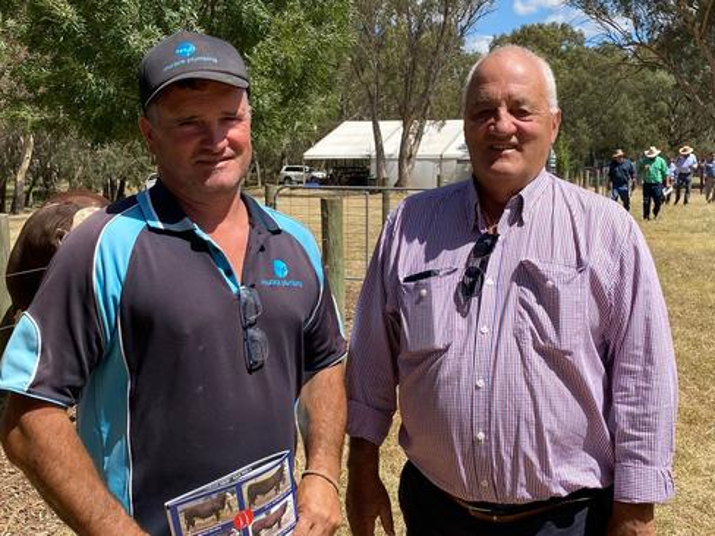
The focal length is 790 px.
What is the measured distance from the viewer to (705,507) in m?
4.03

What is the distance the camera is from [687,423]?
5.09 metres

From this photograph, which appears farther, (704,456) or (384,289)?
(704,456)

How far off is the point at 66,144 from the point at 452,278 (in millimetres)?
35505

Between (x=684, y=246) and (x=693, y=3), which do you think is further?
(x=693, y=3)

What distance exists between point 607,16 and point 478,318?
3532 centimetres

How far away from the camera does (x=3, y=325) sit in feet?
18.4

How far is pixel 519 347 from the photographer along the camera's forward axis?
2041 millimetres

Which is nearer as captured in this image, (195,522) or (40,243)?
(195,522)

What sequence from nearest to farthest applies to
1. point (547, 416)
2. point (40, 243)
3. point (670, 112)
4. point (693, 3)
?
point (547, 416) < point (40, 243) < point (693, 3) < point (670, 112)

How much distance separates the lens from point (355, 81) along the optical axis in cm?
4212

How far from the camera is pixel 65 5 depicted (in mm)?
6950

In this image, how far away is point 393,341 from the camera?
2.36 m

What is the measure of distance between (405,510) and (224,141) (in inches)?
49.7

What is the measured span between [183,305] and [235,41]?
6030mm

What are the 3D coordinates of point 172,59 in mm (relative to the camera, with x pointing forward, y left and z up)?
(1874, 437, 493)

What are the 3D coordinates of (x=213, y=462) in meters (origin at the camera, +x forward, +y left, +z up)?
(1.85, 0.34, -0.45)

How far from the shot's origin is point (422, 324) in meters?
2.15

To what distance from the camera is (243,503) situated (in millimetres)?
1862

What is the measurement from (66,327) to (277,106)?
669 centimetres

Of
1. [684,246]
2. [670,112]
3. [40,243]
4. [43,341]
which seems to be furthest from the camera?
[670,112]

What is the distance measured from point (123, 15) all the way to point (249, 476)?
5.76 meters

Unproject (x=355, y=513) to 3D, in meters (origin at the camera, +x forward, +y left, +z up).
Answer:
(2.44, 0.01, -0.76)
